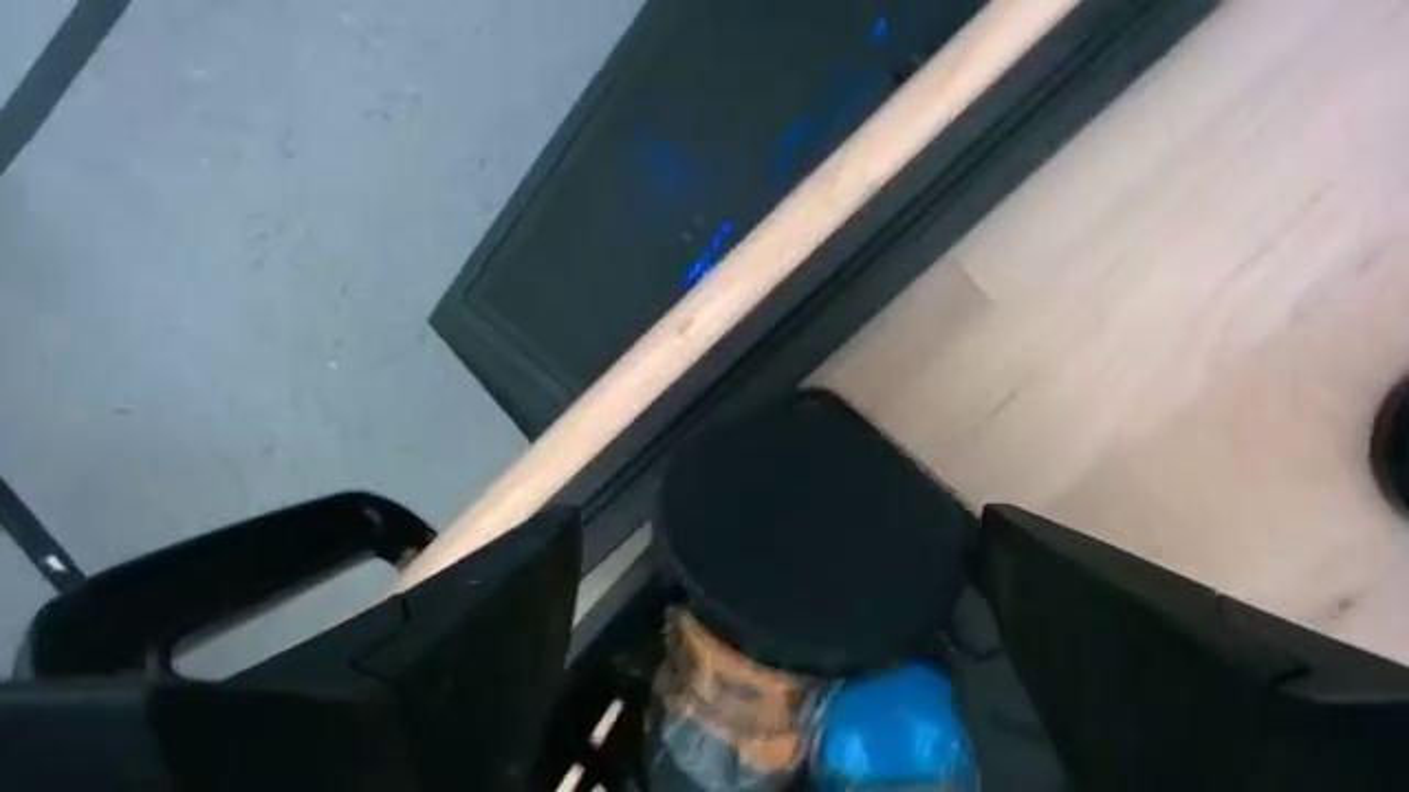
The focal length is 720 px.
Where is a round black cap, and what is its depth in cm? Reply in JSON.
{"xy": [815, 531], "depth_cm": 10.5}
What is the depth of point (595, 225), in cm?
53.1
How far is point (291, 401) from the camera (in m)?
1.161
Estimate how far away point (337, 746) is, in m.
0.050
